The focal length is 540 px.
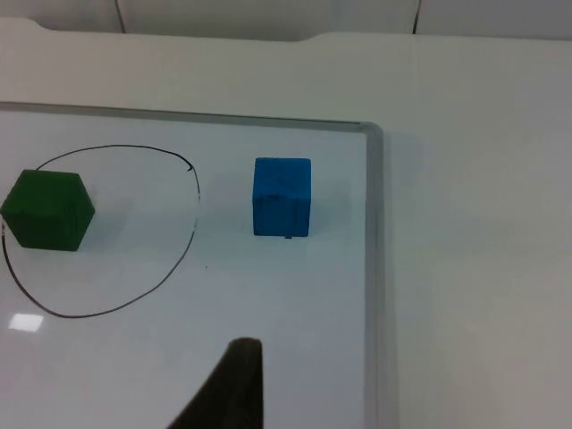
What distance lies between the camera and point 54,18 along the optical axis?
778 millimetres

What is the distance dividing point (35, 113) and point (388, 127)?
39.2 cm

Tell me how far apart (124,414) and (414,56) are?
0.54m

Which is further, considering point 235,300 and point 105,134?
point 105,134

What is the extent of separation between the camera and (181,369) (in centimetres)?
40.9

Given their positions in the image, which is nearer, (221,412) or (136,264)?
(221,412)

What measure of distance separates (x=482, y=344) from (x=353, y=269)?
0.12 meters

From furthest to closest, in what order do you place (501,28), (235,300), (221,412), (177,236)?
1. (501,28)
2. (177,236)
3. (235,300)
4. (221,412)

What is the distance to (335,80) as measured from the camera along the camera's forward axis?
65.7 cm

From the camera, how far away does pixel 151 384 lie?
402mm

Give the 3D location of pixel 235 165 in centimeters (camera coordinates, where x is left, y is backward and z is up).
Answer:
(5.0, -55.5, 6.6)

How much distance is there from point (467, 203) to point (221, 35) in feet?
1.45

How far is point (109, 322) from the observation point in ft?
1.43

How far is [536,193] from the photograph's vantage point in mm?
529

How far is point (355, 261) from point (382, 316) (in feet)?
0.19

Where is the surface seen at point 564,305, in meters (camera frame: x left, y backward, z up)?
(-0.227, -0.447, -0.061)

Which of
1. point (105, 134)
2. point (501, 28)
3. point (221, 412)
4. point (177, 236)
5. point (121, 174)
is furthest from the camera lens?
point (501, 28)

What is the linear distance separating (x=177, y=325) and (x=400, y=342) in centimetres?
17.6

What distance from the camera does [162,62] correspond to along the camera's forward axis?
27.04 inches

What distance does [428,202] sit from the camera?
1.715 feet

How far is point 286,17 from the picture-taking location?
743 millimetres

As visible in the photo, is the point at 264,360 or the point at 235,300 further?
the point at 235,300

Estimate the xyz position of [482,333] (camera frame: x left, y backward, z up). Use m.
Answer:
(-0.154, -0.430, -0.081)
